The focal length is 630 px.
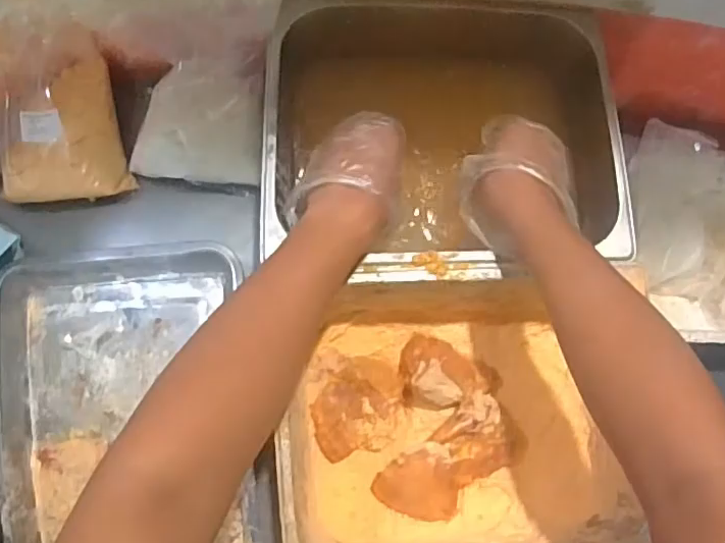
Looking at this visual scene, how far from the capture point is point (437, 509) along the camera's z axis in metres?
0.558

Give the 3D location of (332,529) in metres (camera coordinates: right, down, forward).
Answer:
(-0.033, 0.249, 0.575)

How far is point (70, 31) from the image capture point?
1.816ft

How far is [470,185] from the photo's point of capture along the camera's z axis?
51.0cm

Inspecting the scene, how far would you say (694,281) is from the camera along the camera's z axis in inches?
32.62

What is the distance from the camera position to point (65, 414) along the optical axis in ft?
2.019

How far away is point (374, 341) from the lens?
607 millimetres

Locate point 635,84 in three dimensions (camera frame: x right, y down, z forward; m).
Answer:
(0.337, -0.239, 0.712)

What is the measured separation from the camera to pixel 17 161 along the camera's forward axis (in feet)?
1.985

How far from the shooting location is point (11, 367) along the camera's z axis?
0.601m

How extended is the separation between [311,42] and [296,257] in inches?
10.35

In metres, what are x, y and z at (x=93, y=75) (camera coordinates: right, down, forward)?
(-0.294, -0.210, 0.611)

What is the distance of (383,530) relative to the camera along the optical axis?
569 millimetres
